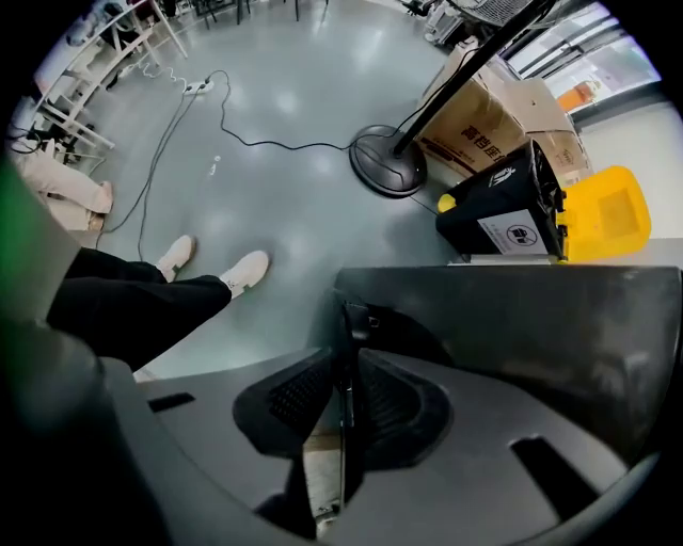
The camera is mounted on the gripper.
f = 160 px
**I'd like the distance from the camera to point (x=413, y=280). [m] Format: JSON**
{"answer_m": 0.160}

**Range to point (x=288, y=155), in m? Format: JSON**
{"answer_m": 0.608}

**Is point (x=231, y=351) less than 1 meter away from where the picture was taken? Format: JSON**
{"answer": true}

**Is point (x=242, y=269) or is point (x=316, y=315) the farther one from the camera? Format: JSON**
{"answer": "point (x=316, y=315)"}

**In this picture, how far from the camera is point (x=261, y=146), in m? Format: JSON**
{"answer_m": 0.580}

